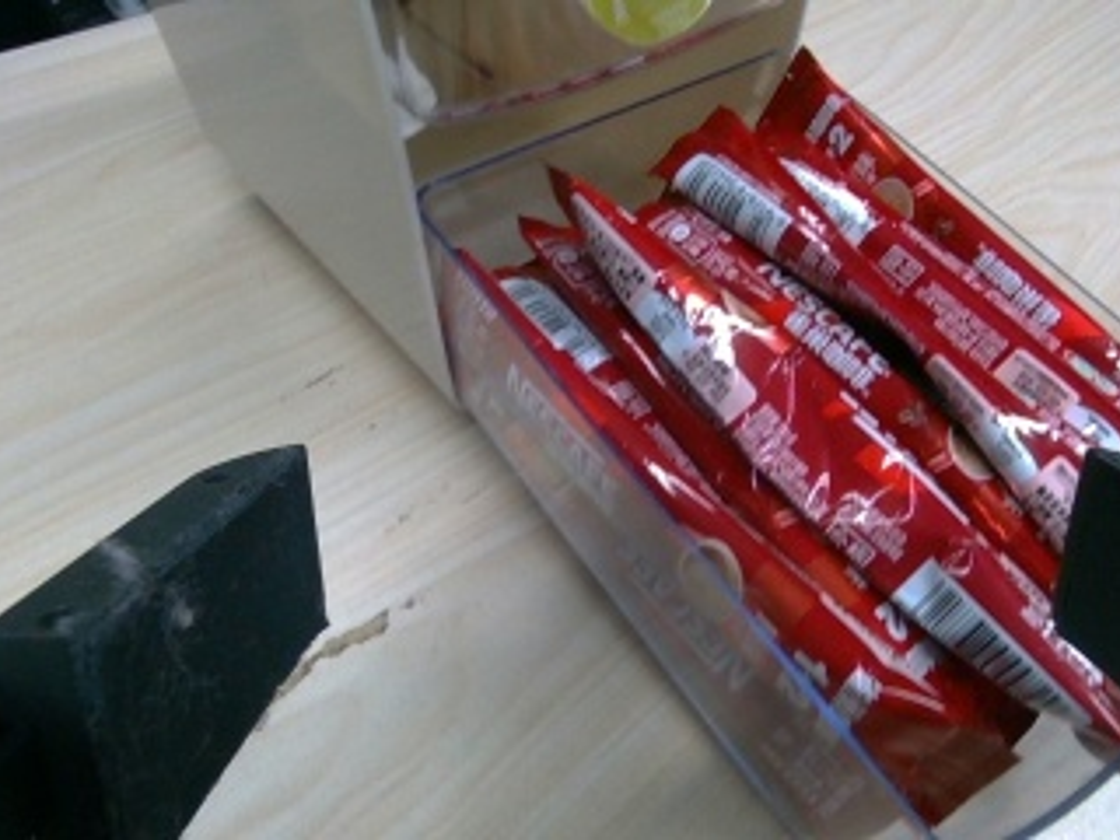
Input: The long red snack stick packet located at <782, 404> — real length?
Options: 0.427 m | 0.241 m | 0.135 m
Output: 0.135 m
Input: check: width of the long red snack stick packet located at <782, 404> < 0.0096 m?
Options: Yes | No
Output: No
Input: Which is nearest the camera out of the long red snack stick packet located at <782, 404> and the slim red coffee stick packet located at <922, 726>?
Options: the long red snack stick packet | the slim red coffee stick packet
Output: the slim red coffee stick packet
